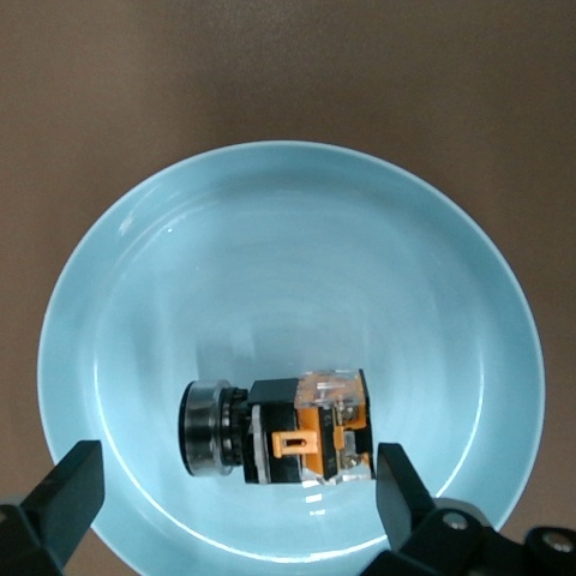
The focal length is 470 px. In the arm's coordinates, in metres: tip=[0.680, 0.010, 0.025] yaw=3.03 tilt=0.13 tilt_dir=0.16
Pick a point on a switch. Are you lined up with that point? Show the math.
Switch: at (283, 427)
Spot straight below the gripper: (239, 469)
Error right in the image ≈ 0.016 m
Error up in the image ≈ 0.018 m
Image right, in the arm's axes = (cos(yaw), sin(yaw)) = (cos(3.03), sin(3.03)) = (-0.994, 0.111)
Image up, in the arm's axes = (-sin(yaw), cos(yaw)) = (-0.111, -0.994)
Move = error right · image right + error up · image up = 0.016 · (-0.994, 0.111) + 0.018 · (-0.111, -0.994) = (-0.018, -0.016) m
Target = tip + move = (0.680, 0.010) + (-0.018, -0.016) = (0.662, -0.006) m
Distance to move = √((-0.018)² + (-0.016)²) = 0.024 m
Lined up (within 0.02 m)? 0.024 ≥ 0.02, so no
